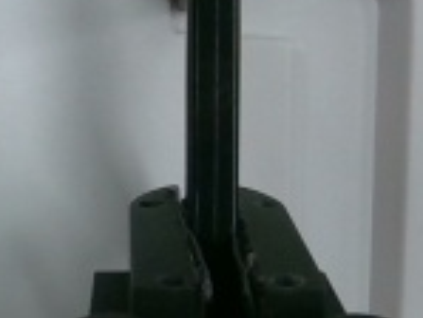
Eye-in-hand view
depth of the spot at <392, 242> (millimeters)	160
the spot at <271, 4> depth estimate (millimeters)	143
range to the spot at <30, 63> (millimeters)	125
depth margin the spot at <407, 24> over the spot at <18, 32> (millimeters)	30
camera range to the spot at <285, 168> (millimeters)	151
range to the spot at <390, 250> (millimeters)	161
